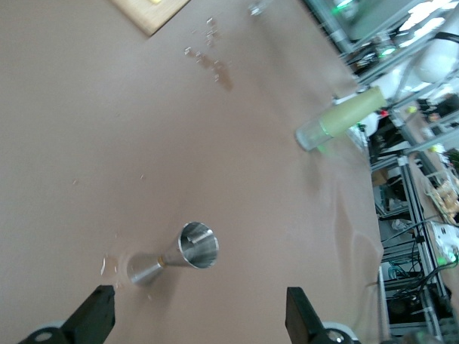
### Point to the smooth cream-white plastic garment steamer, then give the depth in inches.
no smooth cream-white plastic garment steamer in this image

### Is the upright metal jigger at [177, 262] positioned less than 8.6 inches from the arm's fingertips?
yes

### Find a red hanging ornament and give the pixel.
not in frame

